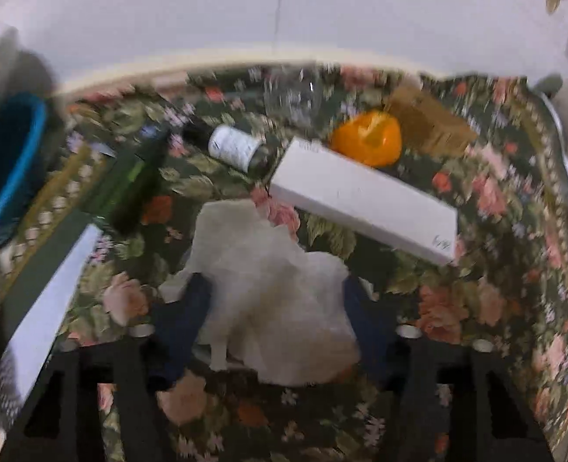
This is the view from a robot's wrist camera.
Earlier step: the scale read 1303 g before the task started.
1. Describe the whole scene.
A surface covered with a dark floral cloth holds a crumpled white tissue, a long white box, a small dark bottle with a white label and a shiny orange object. A clear object and a brown item sit toward the back, and part of something blue shows at the left edge. Two dark gripper fingers reach in from the bottom.
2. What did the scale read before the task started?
1303 g
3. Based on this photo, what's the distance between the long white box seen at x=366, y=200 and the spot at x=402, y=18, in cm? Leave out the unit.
19.6
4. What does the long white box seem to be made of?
It seems to be made of cardboard.
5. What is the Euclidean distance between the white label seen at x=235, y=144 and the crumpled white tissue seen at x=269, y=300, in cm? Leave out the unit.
12.3
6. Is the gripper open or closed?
The gripper is open, with its two dark fingers apart.
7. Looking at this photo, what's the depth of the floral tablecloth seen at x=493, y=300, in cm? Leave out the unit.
18.7
